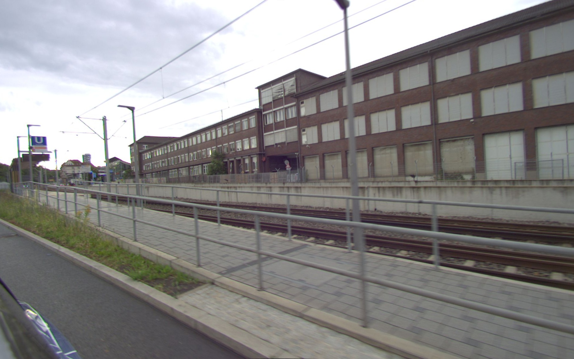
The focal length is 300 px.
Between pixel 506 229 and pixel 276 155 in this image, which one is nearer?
pixel 506 229

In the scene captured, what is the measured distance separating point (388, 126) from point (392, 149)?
2744 millimetres

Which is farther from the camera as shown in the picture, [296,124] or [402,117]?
[296,124]

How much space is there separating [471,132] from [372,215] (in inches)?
1003

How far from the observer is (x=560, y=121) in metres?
26.1

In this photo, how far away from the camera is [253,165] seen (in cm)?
5806

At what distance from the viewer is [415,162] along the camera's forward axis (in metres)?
35.2

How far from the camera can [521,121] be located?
27892 millimetres

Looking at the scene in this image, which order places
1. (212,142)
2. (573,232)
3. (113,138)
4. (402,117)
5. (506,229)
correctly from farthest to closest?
(212,142) > (402,117) > (113,138) > (506,229) > (573,232)

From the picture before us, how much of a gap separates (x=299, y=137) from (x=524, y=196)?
128 ft

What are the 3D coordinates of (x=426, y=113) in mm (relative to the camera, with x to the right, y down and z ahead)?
(16337, -7155, 33888)

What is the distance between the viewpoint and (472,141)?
31.0 metres

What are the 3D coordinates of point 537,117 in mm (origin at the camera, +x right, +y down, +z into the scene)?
(23138, -5382, 27070)

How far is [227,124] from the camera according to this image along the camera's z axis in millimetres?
64096

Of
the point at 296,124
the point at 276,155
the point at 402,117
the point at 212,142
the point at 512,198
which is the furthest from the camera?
the point at 212,142

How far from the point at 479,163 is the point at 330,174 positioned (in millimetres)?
19001

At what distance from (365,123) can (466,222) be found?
1237 inches

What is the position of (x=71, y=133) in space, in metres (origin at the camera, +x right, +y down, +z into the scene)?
(-17.64, -3.62, 24.90)

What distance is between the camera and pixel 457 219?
10.9 meters

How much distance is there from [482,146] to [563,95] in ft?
23.5

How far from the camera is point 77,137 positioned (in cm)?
2522

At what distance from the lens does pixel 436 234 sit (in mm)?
8334

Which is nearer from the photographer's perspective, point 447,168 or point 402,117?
point 447,168
